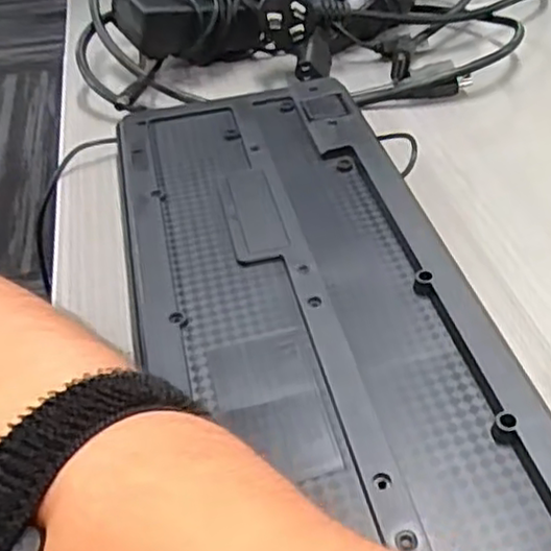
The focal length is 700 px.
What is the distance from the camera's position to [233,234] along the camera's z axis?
0.303 meters

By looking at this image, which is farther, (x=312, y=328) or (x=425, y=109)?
(x=425, y=109)

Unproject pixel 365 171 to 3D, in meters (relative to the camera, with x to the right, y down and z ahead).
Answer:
(0.045, -0.050, 0.332)

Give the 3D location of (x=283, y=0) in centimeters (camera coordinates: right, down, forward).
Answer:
(0.6, -17.0, 42.8)

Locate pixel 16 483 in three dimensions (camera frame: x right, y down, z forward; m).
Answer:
(-0.049, 0.040, 0.143)

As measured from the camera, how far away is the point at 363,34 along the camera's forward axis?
0.473 meters

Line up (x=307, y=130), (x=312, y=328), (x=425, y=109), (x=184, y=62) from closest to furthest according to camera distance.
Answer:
(x=312, y=328), (x=307, y=130), (x=425, y=109), (x=184, y=62)

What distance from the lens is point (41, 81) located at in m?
2.154

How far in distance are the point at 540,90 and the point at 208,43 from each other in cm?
21.7

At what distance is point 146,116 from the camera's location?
387 mm

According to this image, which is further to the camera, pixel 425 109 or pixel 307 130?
pixel 425 109

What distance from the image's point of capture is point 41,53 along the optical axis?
2449mm

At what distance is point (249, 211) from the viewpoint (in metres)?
0.313

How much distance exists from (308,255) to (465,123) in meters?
0.171

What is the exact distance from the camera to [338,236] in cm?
29.8

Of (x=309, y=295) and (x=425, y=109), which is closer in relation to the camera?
(x=309, y=295)

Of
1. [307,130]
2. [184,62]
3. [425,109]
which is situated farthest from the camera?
[184,62]

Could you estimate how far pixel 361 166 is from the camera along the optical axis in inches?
13.20

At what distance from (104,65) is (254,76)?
0.103 meters

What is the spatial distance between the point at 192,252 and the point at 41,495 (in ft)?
0.542

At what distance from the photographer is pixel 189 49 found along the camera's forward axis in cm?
45.1

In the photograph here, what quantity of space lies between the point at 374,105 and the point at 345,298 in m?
0.194

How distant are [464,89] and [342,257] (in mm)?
198
